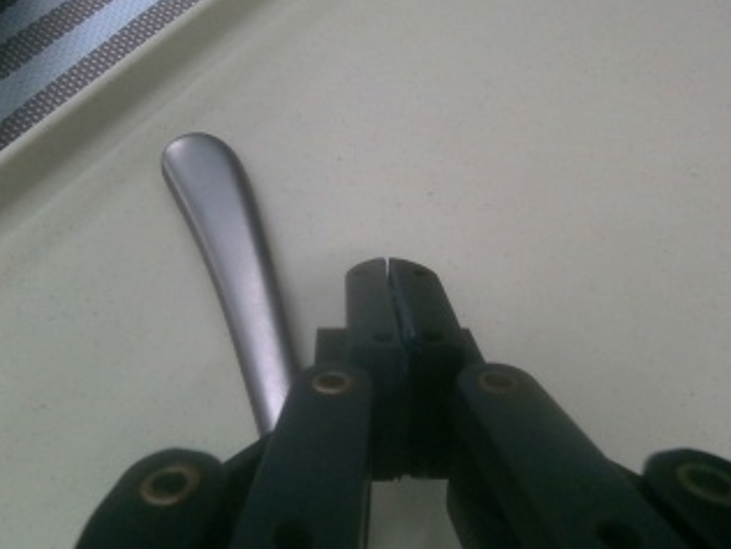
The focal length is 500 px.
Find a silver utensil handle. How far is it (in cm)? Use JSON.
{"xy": [207, 179], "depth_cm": 12.7}
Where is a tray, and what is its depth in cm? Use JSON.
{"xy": [556, 144], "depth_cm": 13.9}
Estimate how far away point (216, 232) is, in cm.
12.2
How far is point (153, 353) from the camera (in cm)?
11.3
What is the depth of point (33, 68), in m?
0.143
